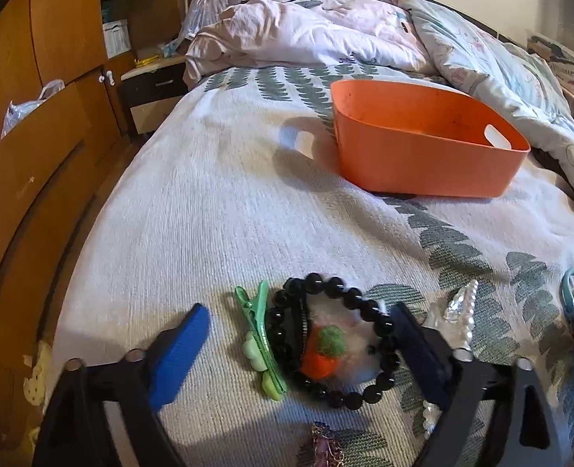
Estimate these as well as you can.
What distance separates the orange carrot at 324,361 from the camera? Answer in centimetres. Answer: 8.8 centimeters.
What's the depth to the green flower hair clip at 264,337? Answer in centimetres. Answer: 10.7 centimeters.
Estimate depth: the orange basket at 421,165. Answer in centimetres. Answer: 16.4 centimeters.
